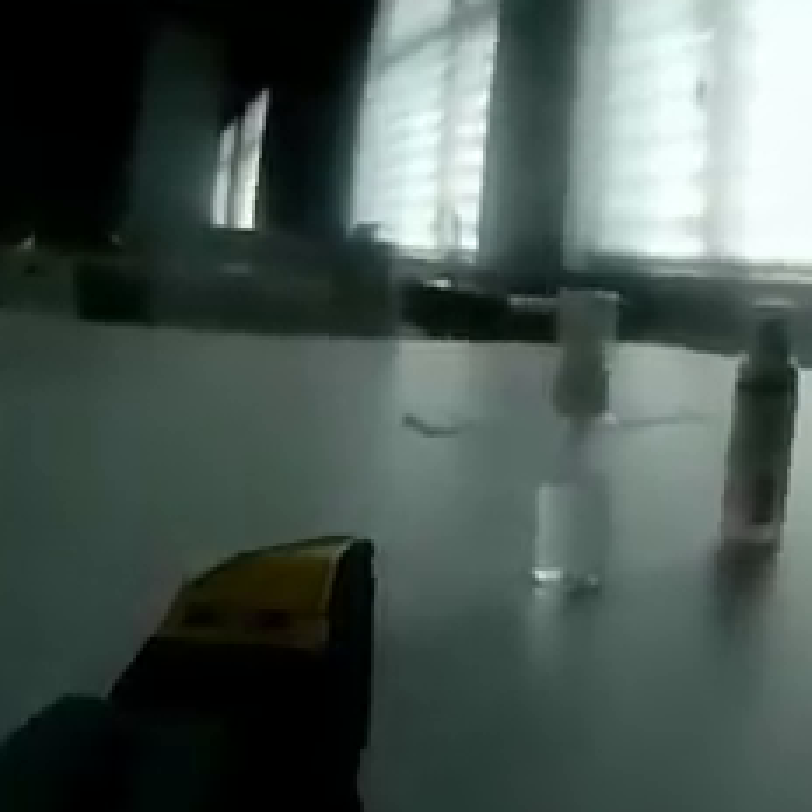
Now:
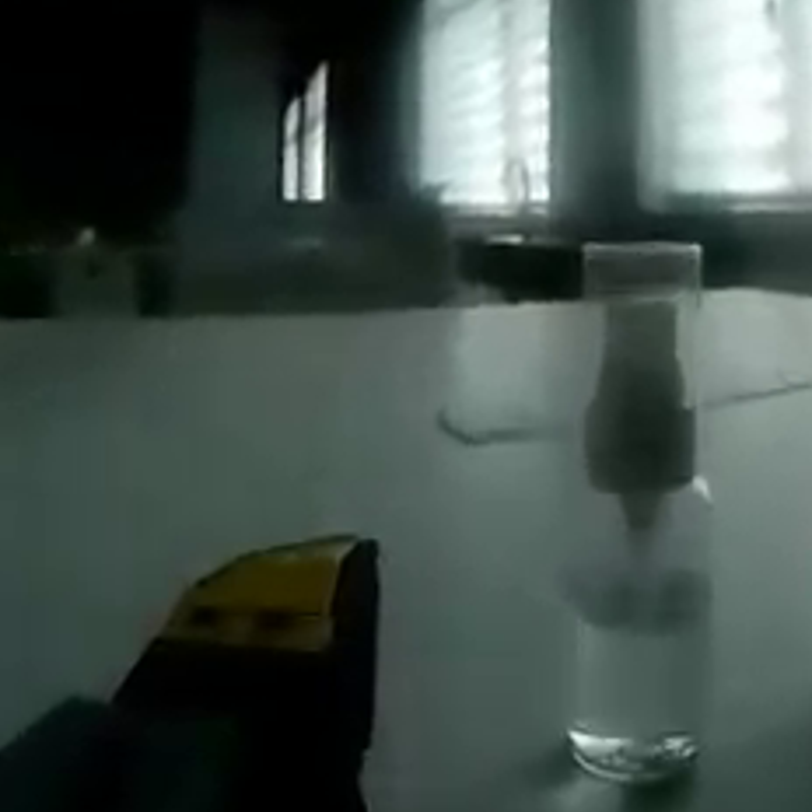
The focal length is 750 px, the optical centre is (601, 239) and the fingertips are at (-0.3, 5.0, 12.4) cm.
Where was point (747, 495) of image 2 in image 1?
[652, 501]
